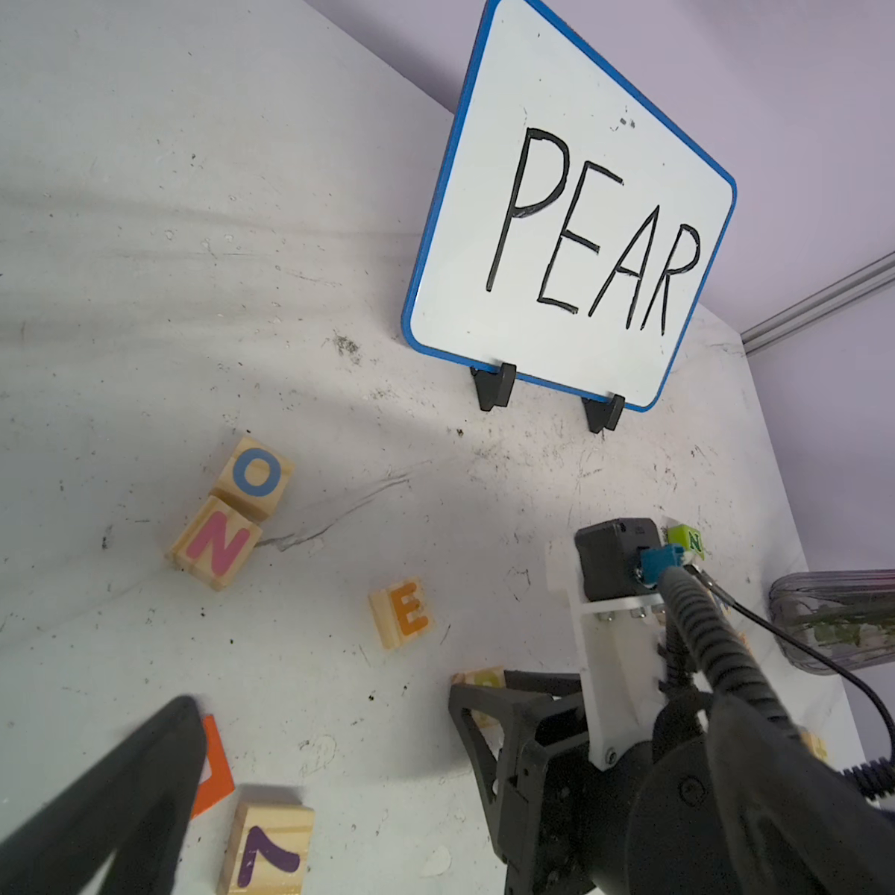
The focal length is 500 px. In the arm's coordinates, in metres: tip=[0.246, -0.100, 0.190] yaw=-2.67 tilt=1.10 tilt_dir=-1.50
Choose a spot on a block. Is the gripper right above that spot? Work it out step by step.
Block: pixel (268, 849)
Spot straight below the gripper: (219, 730)
Offset right in the picture ≈ 0.023 m
Offset up in the picture ≈ -0.040 m
Picture right, in the arm's axes = (cos(yaw), sin(yaw)) = (cos(-2.67), sin(-2.67)) = (-0.891, -0.454)
Picture up, in the arm's axes = (-sin(yaw), cos(yaw)) = (0.454, -0.891)
Move = offset right × picture right + offset up × picture up = 0.023 × (-0.891, -0.454) + (-0.040) × (0.454, -0.891) = (-0.039, 0.025) m
New position = tip + move = (0.246, -0.100) + (-0.039, 0.025) = (0.207, -0.075) m
Length of the move = √((-0.039)² + 0.025²) = 0.046 m
Lined up (within 0.02 m)? 0.046 ≥ 0.02, so no
